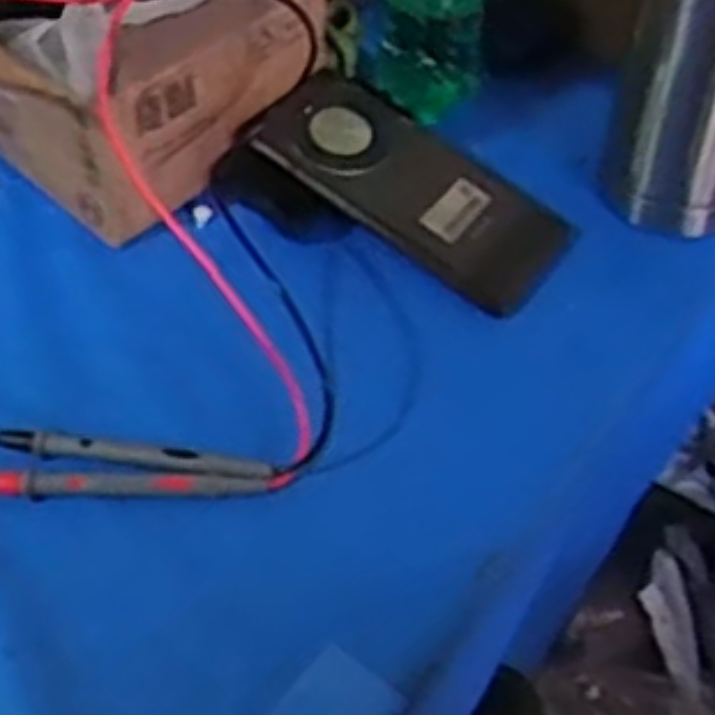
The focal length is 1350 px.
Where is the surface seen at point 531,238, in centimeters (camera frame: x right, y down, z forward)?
(9.1, -6.2, 70.4)

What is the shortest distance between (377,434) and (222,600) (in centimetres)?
10.2

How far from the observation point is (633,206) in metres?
0.715

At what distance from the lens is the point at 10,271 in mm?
677

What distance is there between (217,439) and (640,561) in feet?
2.085

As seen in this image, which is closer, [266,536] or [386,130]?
[266,536]

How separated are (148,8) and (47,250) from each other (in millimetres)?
146

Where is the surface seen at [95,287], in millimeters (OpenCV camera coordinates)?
(-131, -35, 666)

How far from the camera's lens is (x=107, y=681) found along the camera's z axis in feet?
1.806

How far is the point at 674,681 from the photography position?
1.130 meters

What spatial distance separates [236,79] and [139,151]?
0.207 feet

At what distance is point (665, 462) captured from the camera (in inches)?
43.07

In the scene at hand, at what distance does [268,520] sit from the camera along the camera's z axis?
1.943 ft

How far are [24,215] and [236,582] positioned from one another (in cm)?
24.2

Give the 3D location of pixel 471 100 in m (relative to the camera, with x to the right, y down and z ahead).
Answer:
(0.063, -0.143, 0.745)

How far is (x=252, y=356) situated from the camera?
2.023ft

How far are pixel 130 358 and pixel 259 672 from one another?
15.8 centimetres

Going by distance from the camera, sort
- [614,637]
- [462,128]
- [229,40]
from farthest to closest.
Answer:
[614,637]
[462,128]
[229,40]

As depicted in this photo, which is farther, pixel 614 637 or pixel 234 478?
pixel 614 637

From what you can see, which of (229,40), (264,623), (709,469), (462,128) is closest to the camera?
(264,623)

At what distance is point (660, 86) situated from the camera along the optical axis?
645 millimetres

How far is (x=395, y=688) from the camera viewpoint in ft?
1.809
